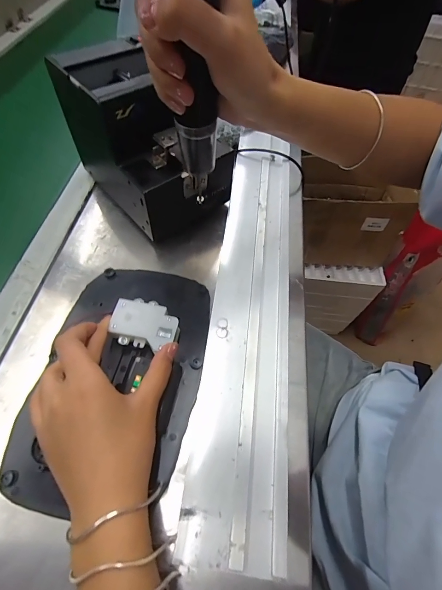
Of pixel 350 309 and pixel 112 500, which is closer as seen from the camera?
pixel 112 500

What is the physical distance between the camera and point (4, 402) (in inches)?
10.79

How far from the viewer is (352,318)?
1.03 m

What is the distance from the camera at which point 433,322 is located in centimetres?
107.7

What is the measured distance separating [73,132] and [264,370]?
0.38 metres

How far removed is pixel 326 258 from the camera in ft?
2.96

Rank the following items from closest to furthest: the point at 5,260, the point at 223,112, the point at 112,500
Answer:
the point at 112,500
the point at 223,112
the point at 5,260

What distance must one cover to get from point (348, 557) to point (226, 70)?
17.11 inches

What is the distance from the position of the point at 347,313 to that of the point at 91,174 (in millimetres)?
878

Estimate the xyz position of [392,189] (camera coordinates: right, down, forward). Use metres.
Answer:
(0.375, -0.231, 0.666)

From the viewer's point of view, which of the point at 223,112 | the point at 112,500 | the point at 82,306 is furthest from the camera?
the point at 82,306

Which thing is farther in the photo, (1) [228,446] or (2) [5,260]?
(2) [5,260]

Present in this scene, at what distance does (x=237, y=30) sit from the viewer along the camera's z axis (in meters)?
0.18

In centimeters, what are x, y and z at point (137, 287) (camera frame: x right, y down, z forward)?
(-9.2, -0.8, 33.8)

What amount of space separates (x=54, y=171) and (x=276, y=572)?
34.40 inches

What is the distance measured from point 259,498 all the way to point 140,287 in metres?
0.23

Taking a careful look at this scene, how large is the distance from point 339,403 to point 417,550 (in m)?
0.24

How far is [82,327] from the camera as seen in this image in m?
0.25

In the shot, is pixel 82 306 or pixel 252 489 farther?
pixel 82 306

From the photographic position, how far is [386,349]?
1108 millimetres

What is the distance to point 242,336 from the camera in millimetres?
287

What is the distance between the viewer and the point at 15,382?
0.28 meters

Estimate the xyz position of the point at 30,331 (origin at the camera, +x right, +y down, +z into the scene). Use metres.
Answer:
(-0.195, 0.037, 0.311)
